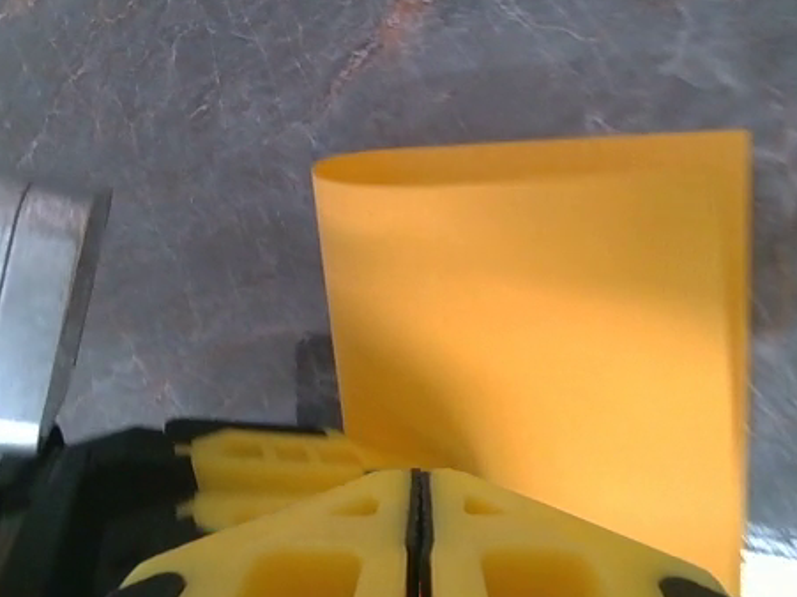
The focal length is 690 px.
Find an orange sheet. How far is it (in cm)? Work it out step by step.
Pixel: (539, 299)
Opposite edges: (338, 362), (746, 362)
Size in pixels = 746 - 338 = 408 px
True size: about 9.1 cm
Depth = focal length * true size / size in pixels = 690 * 9.1 / 408 = 15.4 cm
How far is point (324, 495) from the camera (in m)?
0.080
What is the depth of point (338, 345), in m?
0.170
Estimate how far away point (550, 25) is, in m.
0.139
